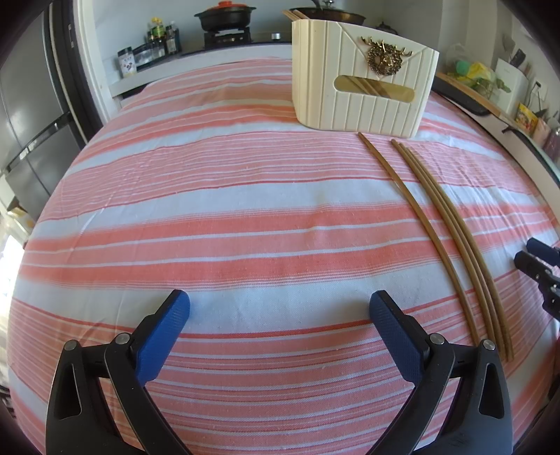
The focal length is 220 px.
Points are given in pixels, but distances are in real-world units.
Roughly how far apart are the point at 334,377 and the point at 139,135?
0.329 m

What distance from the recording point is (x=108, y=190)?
6.57 inches

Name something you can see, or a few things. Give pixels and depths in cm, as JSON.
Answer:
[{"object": "cream utensil box", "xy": [364, 91], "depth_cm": 17.5}]

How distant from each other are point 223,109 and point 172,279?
236mm

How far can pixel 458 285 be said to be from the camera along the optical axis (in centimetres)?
10.5

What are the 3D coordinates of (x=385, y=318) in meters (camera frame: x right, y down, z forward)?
(0.049, 0.040, 0.085)

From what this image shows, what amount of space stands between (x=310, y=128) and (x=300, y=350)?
0.692 feet

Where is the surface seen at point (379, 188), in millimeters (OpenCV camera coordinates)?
(81, -35, 158)

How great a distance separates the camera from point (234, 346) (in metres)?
0.095

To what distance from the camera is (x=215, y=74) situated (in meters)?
0.408

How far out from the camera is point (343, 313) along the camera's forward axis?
0.104 meters

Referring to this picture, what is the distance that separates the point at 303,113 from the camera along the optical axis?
20.9 cm

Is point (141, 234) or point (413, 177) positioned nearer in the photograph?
point (141, 234)

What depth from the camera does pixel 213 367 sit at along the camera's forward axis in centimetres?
8.8

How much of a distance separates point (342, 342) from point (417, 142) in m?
0.244

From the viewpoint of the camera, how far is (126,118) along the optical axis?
28.5cm

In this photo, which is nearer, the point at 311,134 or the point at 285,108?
the point at 311,134

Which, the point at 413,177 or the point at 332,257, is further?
the point at 413,177
